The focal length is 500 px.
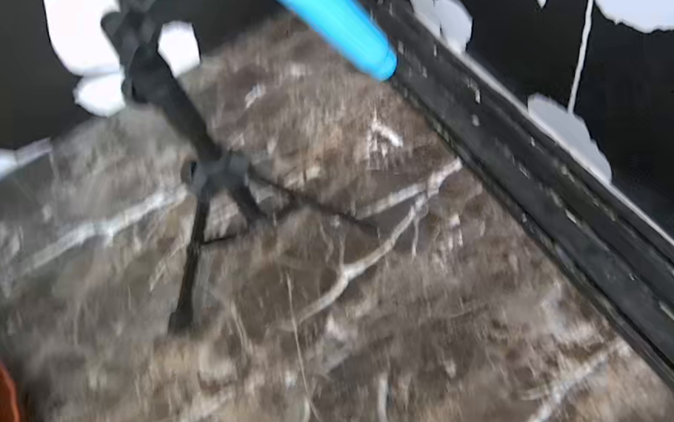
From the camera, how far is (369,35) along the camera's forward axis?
1.189 feet

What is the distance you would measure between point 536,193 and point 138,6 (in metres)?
0.299

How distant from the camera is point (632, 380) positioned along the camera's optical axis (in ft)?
0.943

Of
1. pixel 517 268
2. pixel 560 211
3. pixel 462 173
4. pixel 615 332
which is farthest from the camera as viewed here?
pixel 462 173

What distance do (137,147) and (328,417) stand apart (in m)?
0.329

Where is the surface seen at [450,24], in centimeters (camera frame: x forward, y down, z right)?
(52.7, -19.2, 12.8)

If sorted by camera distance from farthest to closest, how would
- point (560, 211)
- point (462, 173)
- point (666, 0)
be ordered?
point (462, 173), point (560, 211), point (666, 0)

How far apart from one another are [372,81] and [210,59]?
7.89 inches

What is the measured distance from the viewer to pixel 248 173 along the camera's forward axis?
1.193 feet

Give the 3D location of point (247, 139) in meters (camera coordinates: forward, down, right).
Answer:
(0.493, -0.064, -0.082)

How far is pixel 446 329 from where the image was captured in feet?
1.116

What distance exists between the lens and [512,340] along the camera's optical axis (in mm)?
322

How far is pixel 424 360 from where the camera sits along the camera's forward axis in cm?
33.5

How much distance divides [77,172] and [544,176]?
17.65 inches

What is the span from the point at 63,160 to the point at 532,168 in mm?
465

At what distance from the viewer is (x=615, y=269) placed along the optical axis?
13.25 inches

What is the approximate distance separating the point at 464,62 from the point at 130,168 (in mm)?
352

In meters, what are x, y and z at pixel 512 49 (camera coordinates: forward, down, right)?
(0.441, -0.141, 0.166)

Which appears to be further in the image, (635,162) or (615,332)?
(635,162)

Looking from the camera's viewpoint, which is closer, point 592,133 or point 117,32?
point 117,32

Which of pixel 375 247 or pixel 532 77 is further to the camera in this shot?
pixel 532 77

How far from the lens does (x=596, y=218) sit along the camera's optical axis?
0.368 m

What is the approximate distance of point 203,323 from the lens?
0.403m
